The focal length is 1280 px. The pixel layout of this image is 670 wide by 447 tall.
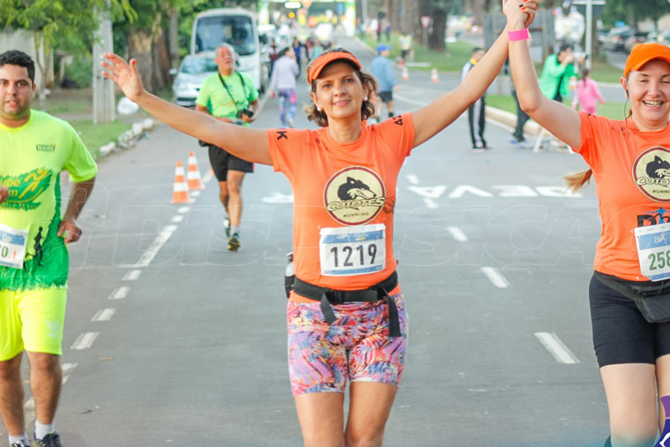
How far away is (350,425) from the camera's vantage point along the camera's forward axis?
475 centimetres

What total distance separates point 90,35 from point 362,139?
22604mm

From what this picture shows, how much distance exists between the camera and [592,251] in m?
13.1

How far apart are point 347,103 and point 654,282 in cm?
139

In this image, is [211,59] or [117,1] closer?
[117,1]

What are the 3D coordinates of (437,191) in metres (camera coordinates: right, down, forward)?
(1.45, -0.45, 18.17)

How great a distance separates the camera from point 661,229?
4978 mm

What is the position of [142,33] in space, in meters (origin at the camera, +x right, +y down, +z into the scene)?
(-6.52, -6.45, 43.22)

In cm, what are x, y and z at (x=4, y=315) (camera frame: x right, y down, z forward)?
(-150, 42, 583)

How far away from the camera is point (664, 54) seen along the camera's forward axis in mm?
5081

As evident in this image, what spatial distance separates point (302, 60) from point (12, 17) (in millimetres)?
47703

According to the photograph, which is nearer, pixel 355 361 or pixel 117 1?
pixel 355 361

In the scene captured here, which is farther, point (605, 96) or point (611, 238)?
point (605, 96)

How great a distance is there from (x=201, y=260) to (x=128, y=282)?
126cm

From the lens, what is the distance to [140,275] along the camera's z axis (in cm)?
1208

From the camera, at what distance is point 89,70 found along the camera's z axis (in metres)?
49.2

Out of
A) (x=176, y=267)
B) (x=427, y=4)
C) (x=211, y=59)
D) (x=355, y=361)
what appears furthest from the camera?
(x=427, y=4)

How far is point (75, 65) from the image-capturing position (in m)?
49.6

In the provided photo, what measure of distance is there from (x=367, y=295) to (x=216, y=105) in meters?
9.03

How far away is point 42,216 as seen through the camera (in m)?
5.85

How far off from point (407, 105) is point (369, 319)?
3567 cm

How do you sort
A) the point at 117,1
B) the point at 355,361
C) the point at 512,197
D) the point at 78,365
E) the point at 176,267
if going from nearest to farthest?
the point at 355,361, the point at 78,365, the point at 176,267, the point at 512,197, the point at 117,1

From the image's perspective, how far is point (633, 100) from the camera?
202 inches
